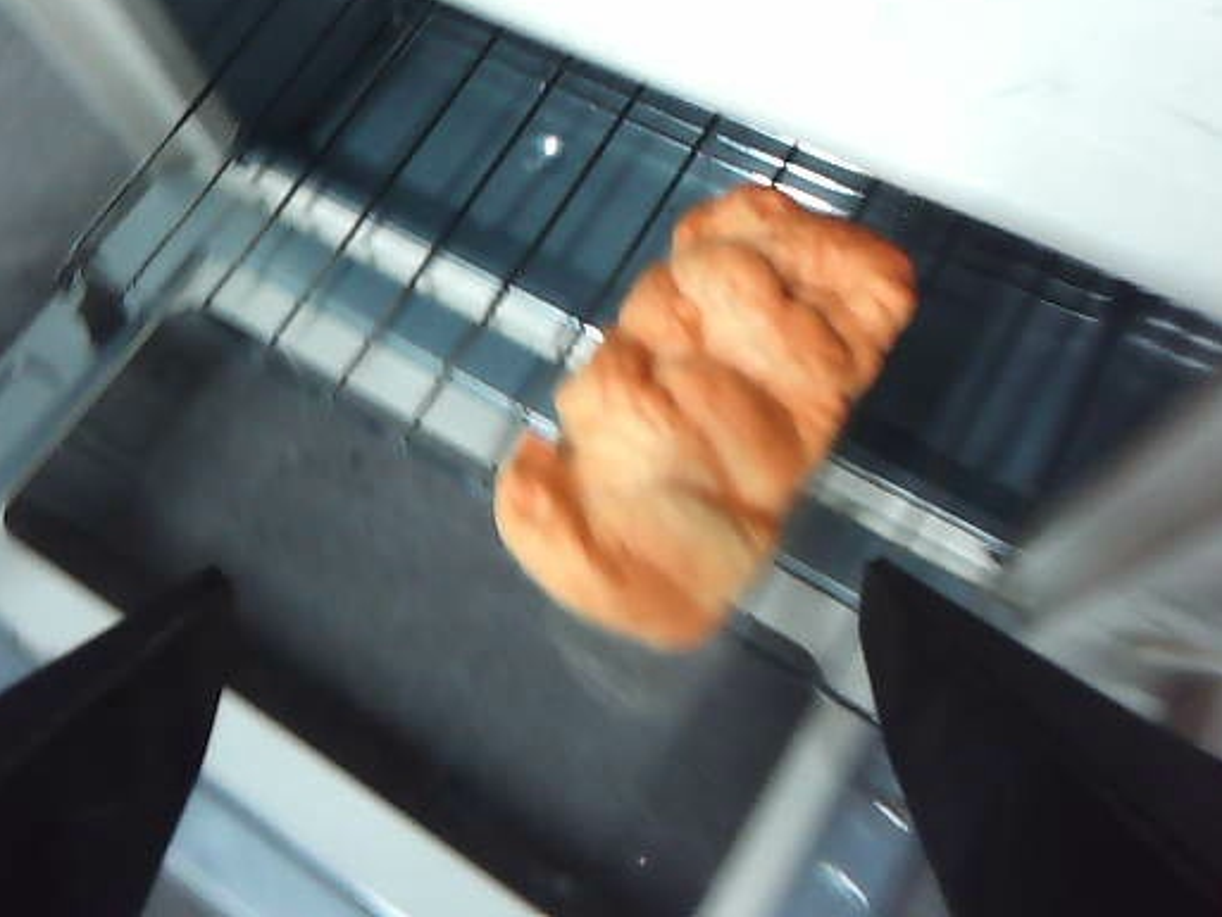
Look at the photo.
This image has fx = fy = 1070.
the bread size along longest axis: 9.9 cm
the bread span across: 5.0 cm
